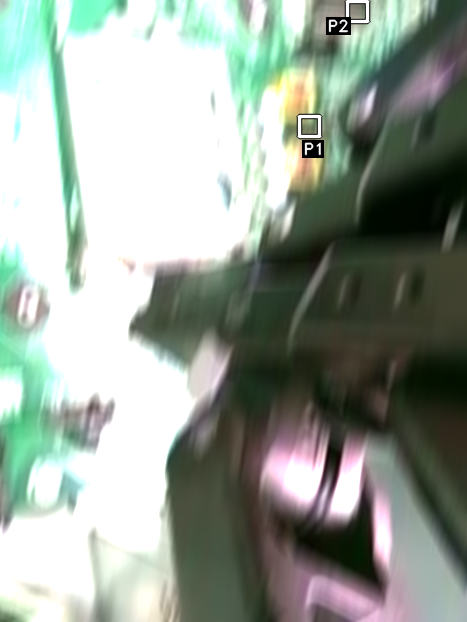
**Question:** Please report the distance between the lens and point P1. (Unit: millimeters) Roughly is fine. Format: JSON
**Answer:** {"answer_mm": 245}

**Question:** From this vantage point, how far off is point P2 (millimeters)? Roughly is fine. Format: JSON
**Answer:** {"answer_mm": 255}

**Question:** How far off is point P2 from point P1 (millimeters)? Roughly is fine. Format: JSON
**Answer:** {"answer_mm": 41}

